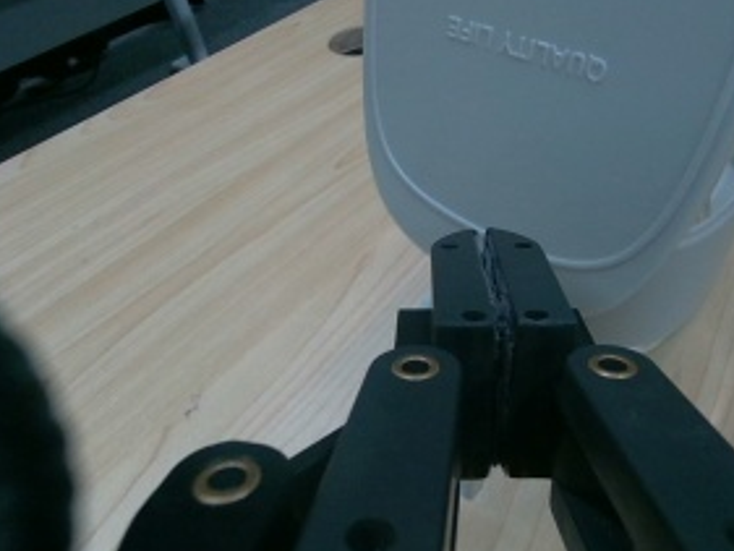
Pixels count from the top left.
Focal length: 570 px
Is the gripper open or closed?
The gripper is closed.
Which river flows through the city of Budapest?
The Danube
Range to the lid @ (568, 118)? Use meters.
about 0.122 m
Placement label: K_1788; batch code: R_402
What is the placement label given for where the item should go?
The placement label is K_1788.
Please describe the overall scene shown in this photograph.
A robotic gripper extends over a table with a light wood-grain surface. In front of it stands a pale, translucent plastic container with raised lettering on its lid. A darker area of floor is visible beyond the edge of the table.
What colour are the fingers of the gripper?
The fingers of the gripper are black.
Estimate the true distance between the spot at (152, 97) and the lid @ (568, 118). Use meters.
about 0.366 m
